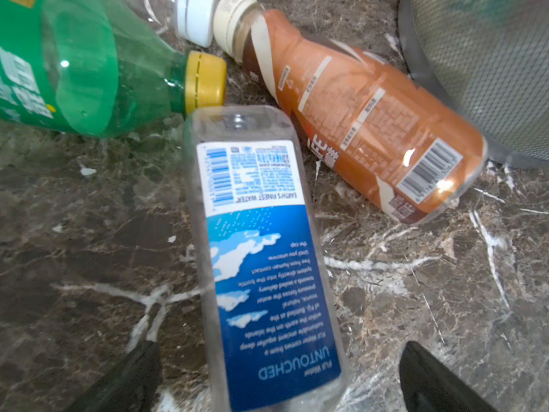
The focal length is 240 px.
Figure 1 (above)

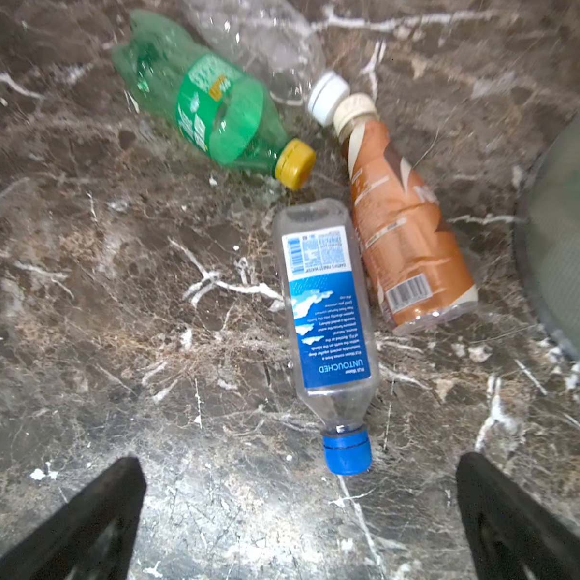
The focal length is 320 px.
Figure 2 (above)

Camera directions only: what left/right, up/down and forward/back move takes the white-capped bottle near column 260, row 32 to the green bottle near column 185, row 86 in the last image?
left by 4.6 centimeters, down by 5.3 centimeters, back by 2.8 centimeters
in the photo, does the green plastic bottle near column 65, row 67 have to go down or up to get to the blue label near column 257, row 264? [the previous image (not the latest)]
down
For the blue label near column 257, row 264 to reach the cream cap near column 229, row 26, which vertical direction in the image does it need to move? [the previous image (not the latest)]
up
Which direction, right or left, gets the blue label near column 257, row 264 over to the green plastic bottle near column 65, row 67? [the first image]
left
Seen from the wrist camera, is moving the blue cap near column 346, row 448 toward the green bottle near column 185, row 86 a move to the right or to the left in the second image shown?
left
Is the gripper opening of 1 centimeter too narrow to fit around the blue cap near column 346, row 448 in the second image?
yes
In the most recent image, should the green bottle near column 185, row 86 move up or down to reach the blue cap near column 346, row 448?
down
